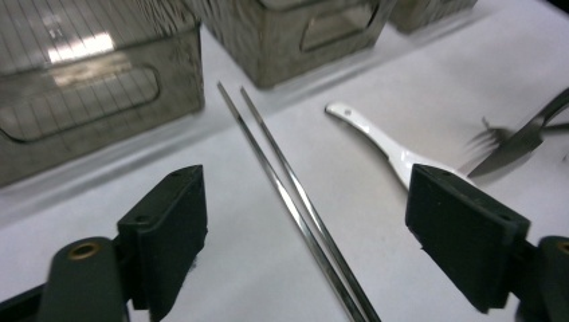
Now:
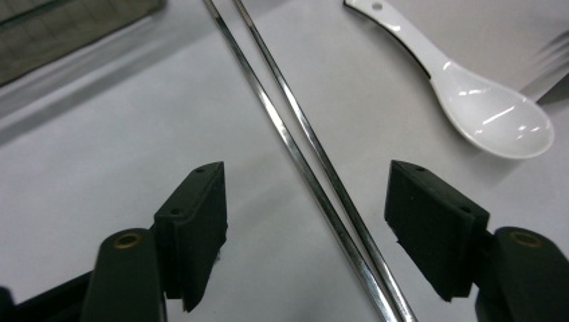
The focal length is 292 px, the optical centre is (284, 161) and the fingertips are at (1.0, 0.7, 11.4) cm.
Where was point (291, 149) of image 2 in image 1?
[290, 207]
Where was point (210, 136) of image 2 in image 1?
[227, 194]
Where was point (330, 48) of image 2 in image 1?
[316, 138]
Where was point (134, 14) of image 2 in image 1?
[181, 112]
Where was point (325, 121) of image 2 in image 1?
[314, 187]
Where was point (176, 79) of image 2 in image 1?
[206, 155]
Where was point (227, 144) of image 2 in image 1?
[240, 200]
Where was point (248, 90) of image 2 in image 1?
[258, 164]
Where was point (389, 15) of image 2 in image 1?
[356, 118]
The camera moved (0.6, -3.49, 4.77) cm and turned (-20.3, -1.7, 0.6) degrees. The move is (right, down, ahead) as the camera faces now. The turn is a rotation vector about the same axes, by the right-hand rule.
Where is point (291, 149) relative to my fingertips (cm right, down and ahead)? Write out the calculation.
Match in image 1: (290, 207)
Lens distortion: small
Without the rotation = (290, 207) rotated by (20.3, 1.7, -0.6) degrees = (299, 102)
Parallax in y = 102 − 149 = -47 px
Pixels from centre = 102 − 161 = -59 px
Depth = (focal length × move down − pixels from centre × move ahead) ÷ parallax = (292 × (-3.49) − (-59) × 4.77) ÷ (-47) = (-1019.08 − (-281.43)) ÷ (-47) = -737.65 ÷ (-47) = 15.7 cm
Right of the camera = (x − centre x) × depth ÷ focal length = (291 − 284) × 15.7 ÷ 292 = 0.4 cm
Down from the camera = (y − centre y) × depth ÷ focal length = (149 − 161) × 15.7 ÷ 292 = -0.6 cm
Offset = (right, down, depth) − fingertips = (0.4, -0.6, 15.7) − (1.0, 0.7, 11.4) = (-0.6, -1.3, 4.3) cm
Is that point where the fingertips would close? no
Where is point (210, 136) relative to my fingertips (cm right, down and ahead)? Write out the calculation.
Match in image 1: (227, 194)
Lens distortion: small
Without the rotation = (227, 194) rotated by (20.3, 1.7, -0.6) degrees = (235, 90)
Parallax in y = 90 − 136 = -46 px
Pixels from centre = 90 − 161 = -71 px
Depth = (focal length × move down − pixels from centre × move ahead) ÷ parallax = (292 × (-3.49) − (-71) × 4.77) ÷ (-46) = (-1019.08 − (-338.67)) ÷ (-46) = -680.41 ÷ (-46) = 14.8 cm
Right of the camera = (x − centre x) × depth ÷ focal length = (210 − 284) × 14.8 ÷ 292 = -3.8 cm
Down from the camera = (y − centre y) × depth ÷ focal length = (136 − 161) × 14.8 ÷ 292 = -1.3 cm
Offset = (right, down, depth) − fingertips = (-3.8, -1.3, 14.8) − (1.0, 0.7, 11.4) = (-4.8, -2.0, 3.4) cm
Is that point where the fingertips would close? no
